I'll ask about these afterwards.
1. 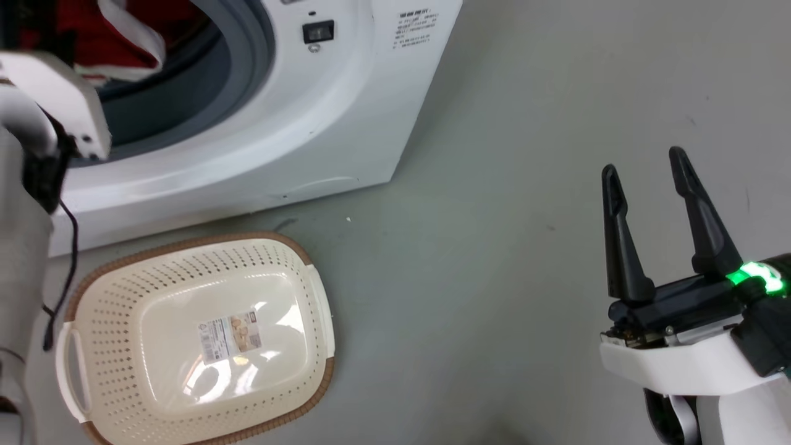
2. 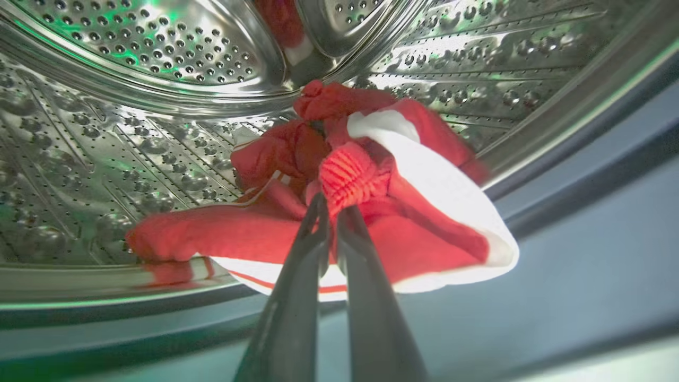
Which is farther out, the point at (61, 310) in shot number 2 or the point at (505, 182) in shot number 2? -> the point at (505, 182) in shot number 2
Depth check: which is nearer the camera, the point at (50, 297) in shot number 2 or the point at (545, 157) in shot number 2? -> the point at (50, 297) in shot number 2
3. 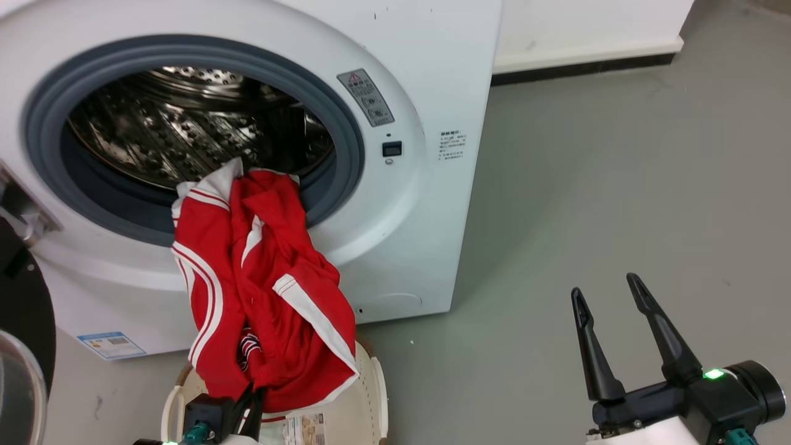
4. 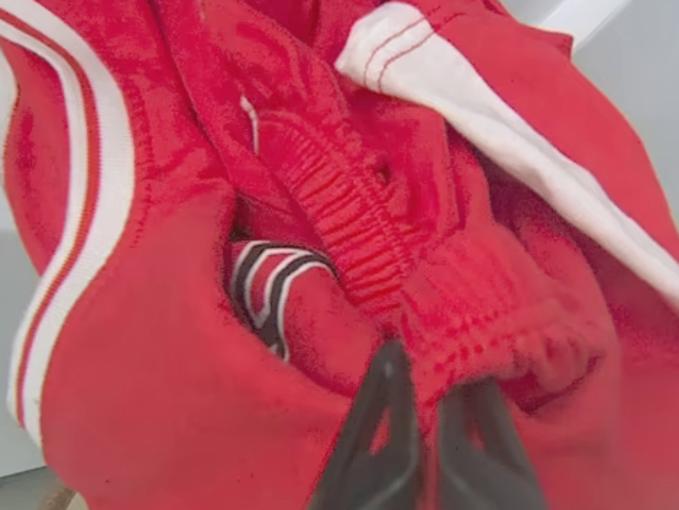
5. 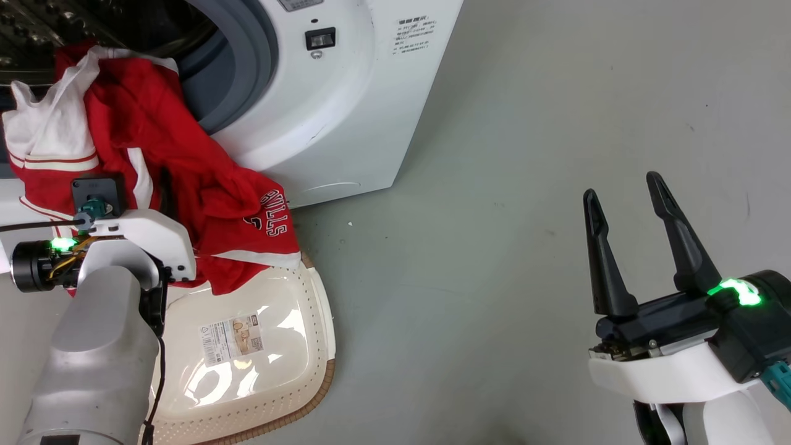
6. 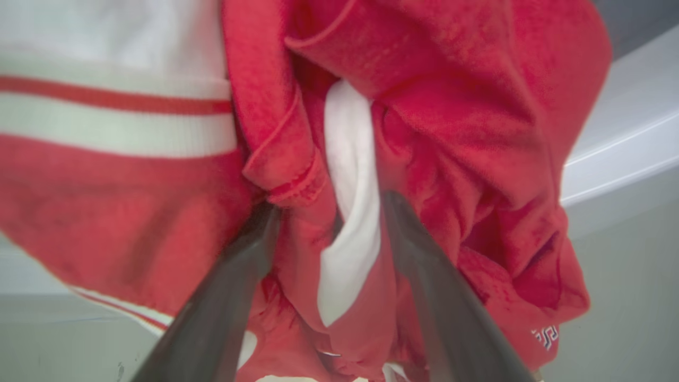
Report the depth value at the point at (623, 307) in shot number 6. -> 0.344 m
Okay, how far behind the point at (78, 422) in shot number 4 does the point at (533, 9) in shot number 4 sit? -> 0.149 m
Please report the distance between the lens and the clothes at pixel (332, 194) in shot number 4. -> 0.174 m
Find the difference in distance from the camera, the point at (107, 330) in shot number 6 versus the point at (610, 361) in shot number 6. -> 0.064 m
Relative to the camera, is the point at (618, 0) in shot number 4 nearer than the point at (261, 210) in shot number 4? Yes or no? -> no
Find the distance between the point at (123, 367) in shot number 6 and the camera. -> 0.359 m
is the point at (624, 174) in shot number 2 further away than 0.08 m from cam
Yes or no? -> yes
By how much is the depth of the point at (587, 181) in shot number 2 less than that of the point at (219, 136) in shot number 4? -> 0.084 m
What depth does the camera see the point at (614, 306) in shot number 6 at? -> 0.346 m
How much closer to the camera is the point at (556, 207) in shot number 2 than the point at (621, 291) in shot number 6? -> 0.221 m
